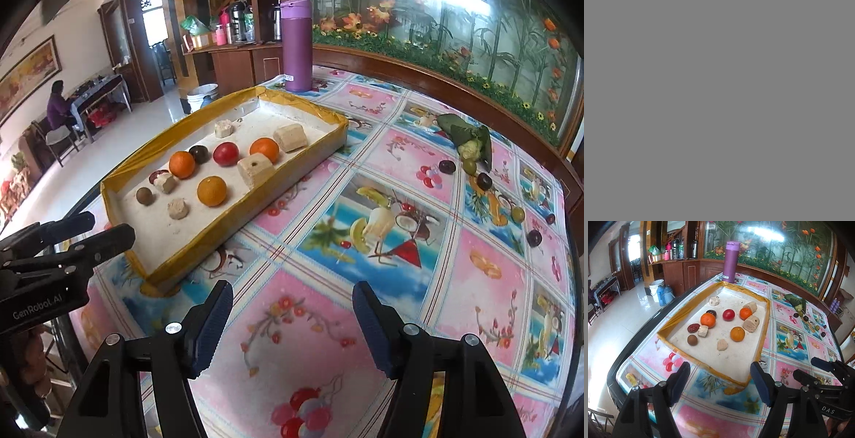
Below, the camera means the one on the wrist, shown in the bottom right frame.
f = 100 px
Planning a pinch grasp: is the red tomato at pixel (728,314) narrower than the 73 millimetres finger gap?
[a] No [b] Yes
b

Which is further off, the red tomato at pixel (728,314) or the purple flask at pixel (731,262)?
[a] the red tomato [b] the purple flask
b

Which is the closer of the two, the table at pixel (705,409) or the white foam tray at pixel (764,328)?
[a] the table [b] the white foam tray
a

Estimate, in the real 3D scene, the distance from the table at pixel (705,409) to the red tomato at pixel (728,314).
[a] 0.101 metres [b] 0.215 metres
b

